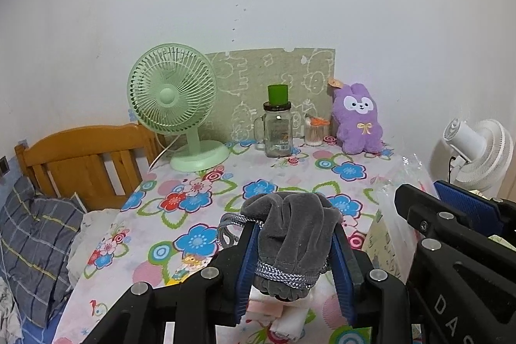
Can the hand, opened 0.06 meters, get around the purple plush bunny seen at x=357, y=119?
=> No
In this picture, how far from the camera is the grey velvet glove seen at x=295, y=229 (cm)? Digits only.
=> 10.8
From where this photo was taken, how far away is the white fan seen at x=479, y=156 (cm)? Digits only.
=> 63.5
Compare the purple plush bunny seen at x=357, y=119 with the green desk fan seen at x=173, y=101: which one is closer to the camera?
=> green desk fan
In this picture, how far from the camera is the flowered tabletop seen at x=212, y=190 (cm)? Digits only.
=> 49.4
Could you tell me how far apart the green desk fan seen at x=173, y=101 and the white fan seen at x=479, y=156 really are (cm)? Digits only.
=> 91.9
